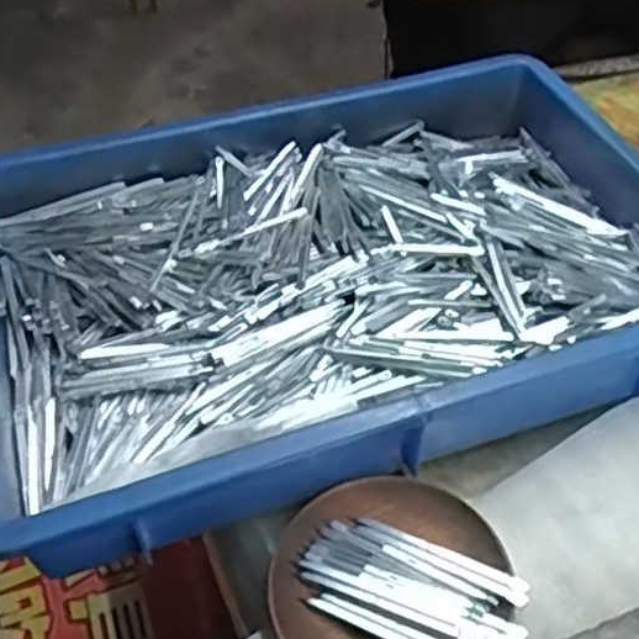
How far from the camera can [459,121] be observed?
2.121ft

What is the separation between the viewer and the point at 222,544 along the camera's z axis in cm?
44.2

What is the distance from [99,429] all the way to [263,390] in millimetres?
95

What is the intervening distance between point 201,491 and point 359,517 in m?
0.09

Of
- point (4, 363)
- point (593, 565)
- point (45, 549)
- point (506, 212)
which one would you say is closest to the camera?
point (45, 549)

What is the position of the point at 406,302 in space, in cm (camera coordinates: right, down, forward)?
(5.3, -1.0, 49.6)

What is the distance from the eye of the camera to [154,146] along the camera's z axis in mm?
546

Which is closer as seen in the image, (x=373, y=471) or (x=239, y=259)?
(x=373, y=471)

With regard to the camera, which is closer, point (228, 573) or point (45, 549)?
point (45, 549)

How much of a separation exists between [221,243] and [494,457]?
0.21 m

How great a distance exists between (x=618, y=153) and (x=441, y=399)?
25.8 cm

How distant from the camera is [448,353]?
46.8cm

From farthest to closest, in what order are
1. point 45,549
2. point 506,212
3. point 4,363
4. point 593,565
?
point 506,212 → point 4,363 → point 593,565 → point 45,549

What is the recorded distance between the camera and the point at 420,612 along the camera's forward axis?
1.256ft

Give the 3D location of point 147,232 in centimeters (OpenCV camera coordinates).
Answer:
(-11.0, -5.6, 51.5)

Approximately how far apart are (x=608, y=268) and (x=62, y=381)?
0.34 metres

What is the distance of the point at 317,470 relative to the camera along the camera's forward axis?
16.47 inches

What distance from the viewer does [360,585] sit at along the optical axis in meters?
0.40

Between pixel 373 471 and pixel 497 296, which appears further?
pixel 497 296

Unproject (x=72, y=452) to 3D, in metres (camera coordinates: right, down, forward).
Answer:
(-0.136, 0.073, 0.443)

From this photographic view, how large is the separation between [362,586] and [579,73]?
528mm

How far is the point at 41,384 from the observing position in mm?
461

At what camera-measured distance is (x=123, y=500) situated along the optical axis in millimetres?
363
